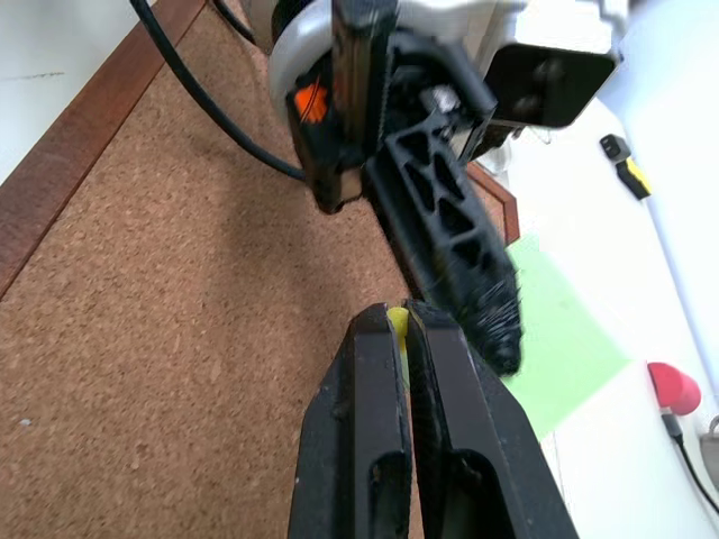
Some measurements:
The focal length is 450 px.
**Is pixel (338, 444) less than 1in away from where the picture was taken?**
nope

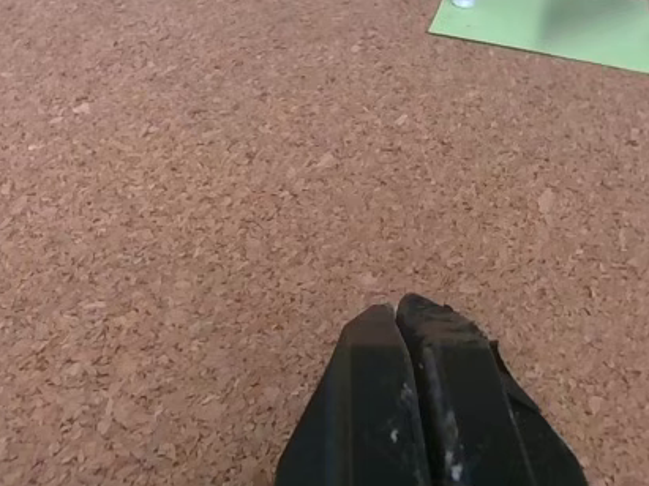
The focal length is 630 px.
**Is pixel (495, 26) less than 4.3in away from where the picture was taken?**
nope

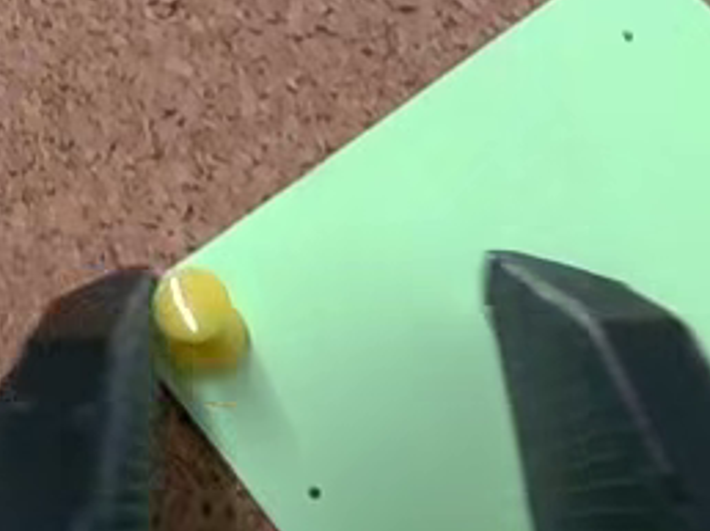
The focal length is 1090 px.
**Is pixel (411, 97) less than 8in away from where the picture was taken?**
yep

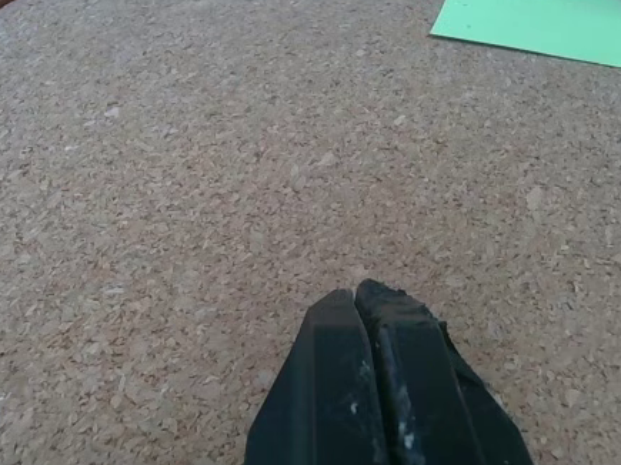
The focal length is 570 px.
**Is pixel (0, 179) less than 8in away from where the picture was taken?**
yep

